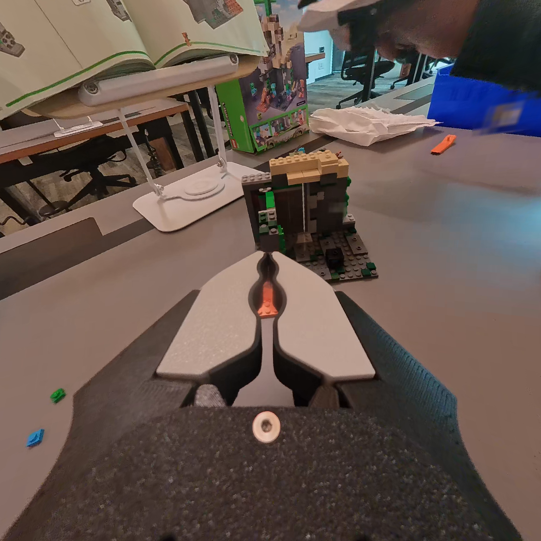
(1) What's the depth to the point at (445, 58), in cm? Answer in JSON.
Solution: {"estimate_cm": 27.8}
(2) What is the depth value of the point at (114, 252), in cm? Answer in JSON.
Solution: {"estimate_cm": 32.6}
(3) How far into the scene is the point at (241, 485), counting from the camera, in cm? Answer in JSON.
Solution: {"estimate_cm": 4.1}
(4) Who's closer to the camera, the point at (396, 141) or the point at (506, 265)? Answer in JSON.
Solution: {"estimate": "point at (506, 265)"}
(5) Which of the point at (148, 281) and the point at (40, 379) is at the front, depth-wise? Answer in JSON.
Solution: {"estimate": "point at (40, 379)"}
(6) In three-dimensional space, how far apart are the point at (445, 58) and the point at (506, 265), in cm? Answer in JSON.
Solution: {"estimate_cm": 26.1}
